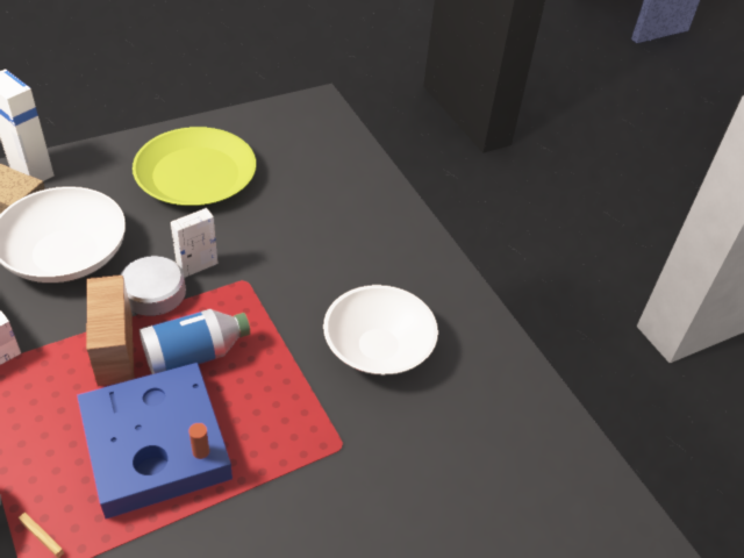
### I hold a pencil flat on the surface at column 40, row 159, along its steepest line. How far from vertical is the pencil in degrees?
0

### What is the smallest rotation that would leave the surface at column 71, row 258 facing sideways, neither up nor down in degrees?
90

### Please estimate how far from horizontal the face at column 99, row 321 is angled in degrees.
0

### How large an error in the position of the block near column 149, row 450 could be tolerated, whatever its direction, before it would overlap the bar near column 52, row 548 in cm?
5.3

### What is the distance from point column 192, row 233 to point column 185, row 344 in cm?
17.6

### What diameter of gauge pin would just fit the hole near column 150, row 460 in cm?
3.9

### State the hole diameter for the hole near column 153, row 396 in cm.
2.7

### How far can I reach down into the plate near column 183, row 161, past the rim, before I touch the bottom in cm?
1.9

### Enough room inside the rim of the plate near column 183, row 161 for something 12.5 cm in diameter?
yes

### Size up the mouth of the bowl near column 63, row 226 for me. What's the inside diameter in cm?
17.2

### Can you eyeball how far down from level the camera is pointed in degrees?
47

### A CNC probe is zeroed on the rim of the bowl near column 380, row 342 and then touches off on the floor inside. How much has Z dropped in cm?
3.5

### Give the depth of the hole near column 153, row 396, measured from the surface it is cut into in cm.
0.6

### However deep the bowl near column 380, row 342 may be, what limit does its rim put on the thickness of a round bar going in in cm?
13.8

